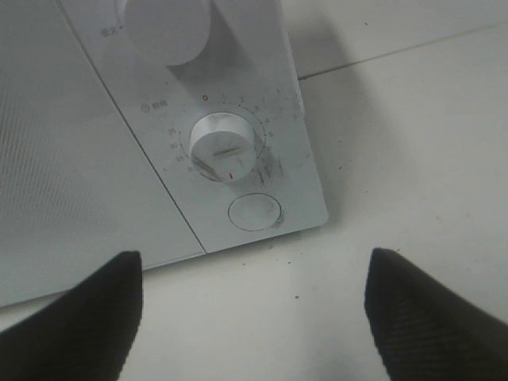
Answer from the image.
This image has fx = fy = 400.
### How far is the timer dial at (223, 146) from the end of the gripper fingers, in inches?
4.0 in

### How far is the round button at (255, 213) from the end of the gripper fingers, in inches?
5.7 in

